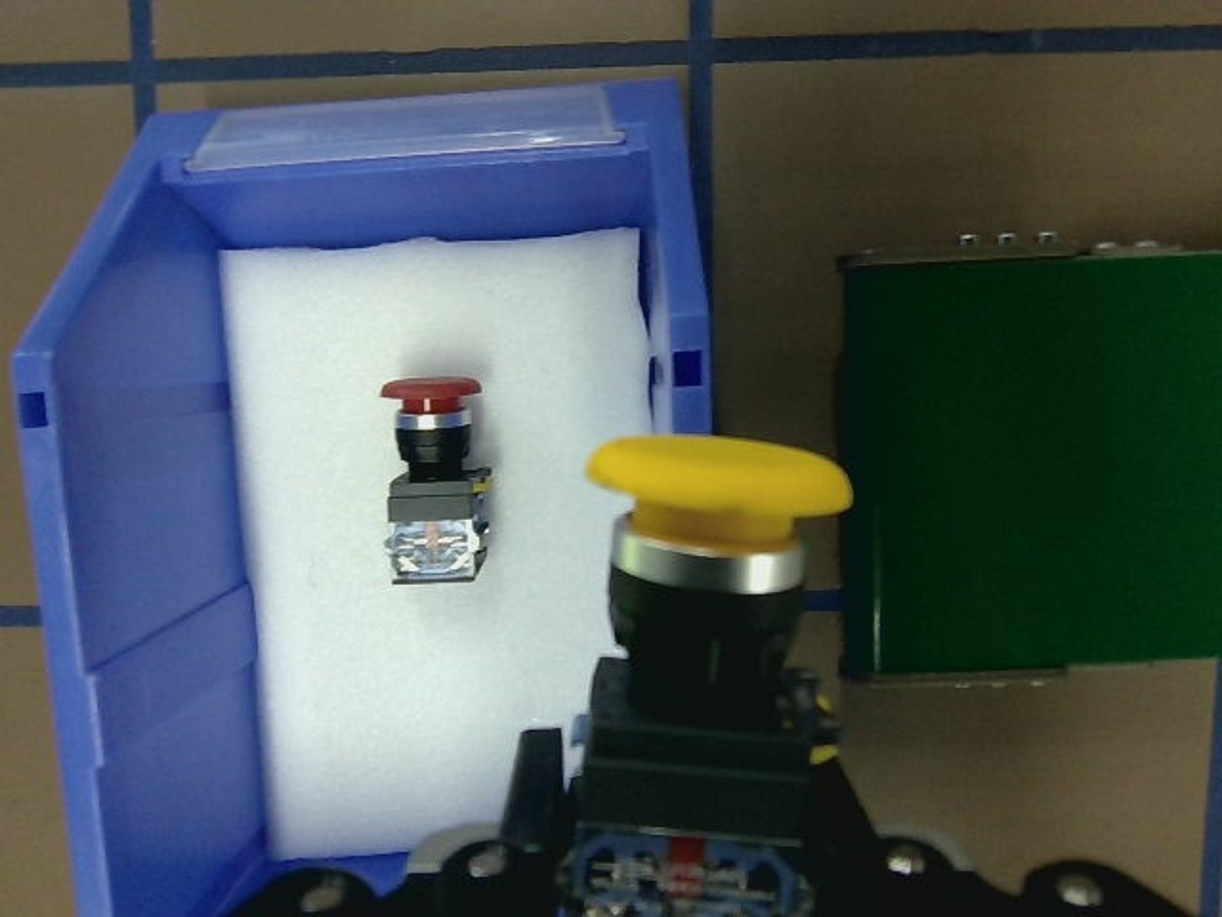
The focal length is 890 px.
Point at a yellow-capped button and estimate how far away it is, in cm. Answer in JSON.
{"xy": [718, 491], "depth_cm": 12.3}
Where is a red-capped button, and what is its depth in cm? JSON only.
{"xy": [434, 392], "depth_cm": 32.8}
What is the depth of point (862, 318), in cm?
32.2
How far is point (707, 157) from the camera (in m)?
0.382
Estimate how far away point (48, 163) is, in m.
0.384
